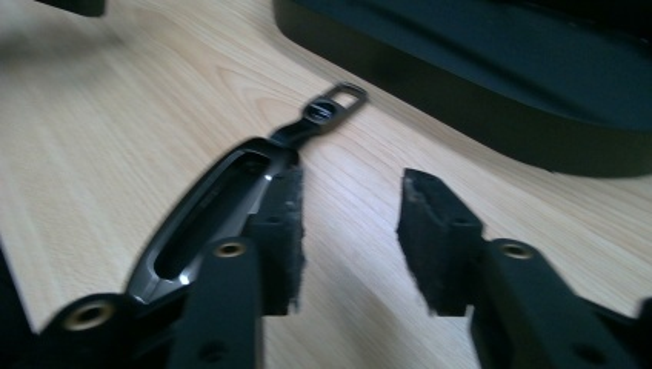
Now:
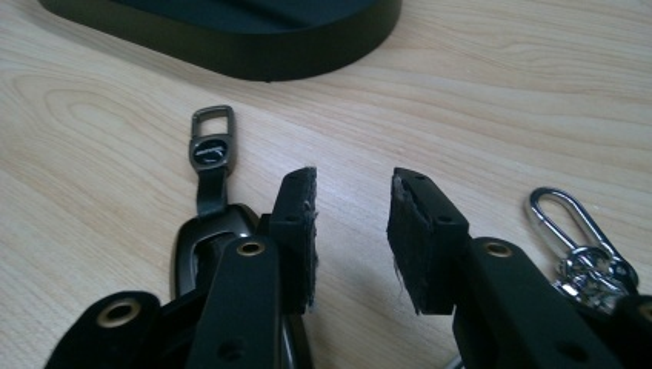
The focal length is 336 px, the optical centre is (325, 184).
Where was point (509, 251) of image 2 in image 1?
on the gripper
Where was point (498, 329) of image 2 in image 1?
on the gripper
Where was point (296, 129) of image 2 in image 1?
[606, 246]
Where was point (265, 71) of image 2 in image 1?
[558, 160]
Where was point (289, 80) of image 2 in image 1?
[579, 176]
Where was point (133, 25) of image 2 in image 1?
[396, 72]
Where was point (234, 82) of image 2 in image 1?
[507, 161]
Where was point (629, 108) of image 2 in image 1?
out of view
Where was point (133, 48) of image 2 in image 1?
[378, 93]
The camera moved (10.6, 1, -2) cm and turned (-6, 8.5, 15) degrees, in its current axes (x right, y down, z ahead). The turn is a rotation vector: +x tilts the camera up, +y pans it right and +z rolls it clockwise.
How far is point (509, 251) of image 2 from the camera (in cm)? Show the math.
Match in image 1: it moves with the camera, so can't triangulate
Depth ~ 6.9 cm
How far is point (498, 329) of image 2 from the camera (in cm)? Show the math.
Match in image 1: it moves with the camera, so can't triangulate
Depth ~ 5.4 cm
